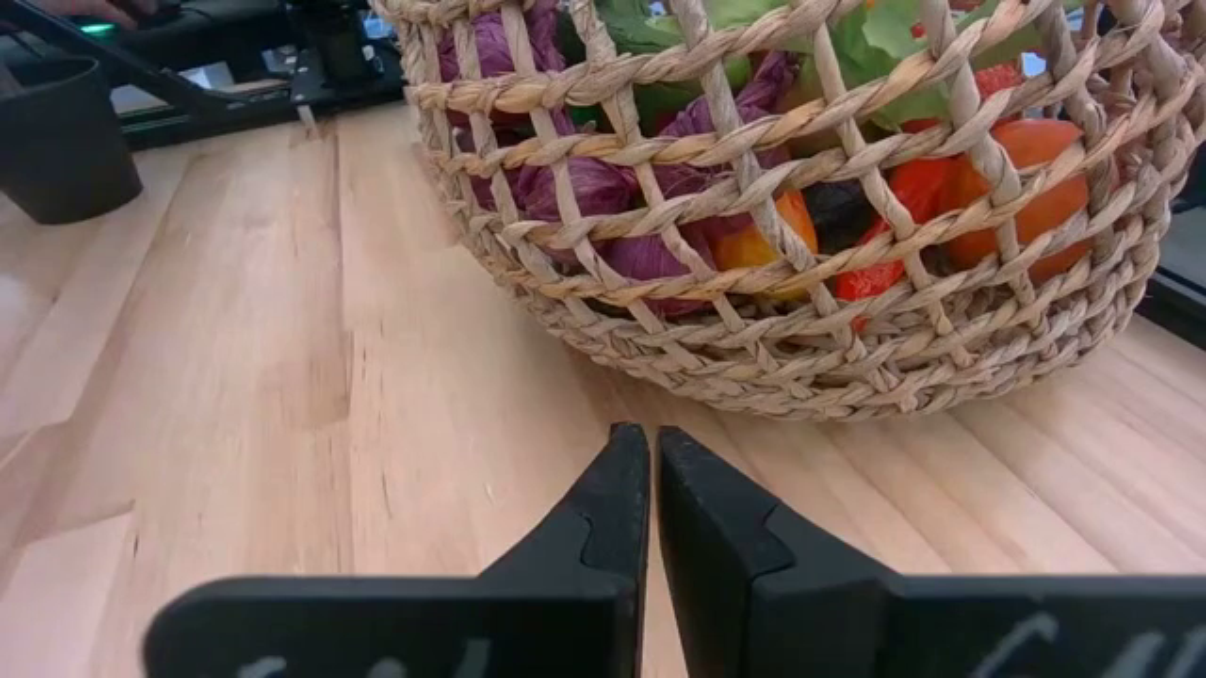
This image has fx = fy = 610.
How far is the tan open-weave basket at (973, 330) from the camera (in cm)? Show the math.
Actual size ~ 23.0 cm
Opposite edges: (453, 209), (1167, 209)
Size in the image = 1167 - 453 = 714 px
Depth = focal length * actual size / size in the image = 610 * 23.0 / 714 = 19.6 cm
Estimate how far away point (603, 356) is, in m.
0.236
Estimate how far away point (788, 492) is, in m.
0.236
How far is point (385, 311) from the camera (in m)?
0.354
